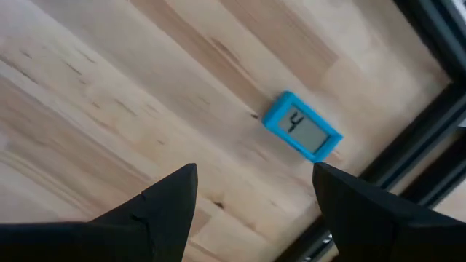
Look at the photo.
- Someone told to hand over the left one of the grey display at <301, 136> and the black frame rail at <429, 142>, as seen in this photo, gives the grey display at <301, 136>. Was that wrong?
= no
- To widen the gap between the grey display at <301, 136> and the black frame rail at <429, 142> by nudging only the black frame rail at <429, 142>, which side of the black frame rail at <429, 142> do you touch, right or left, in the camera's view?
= left
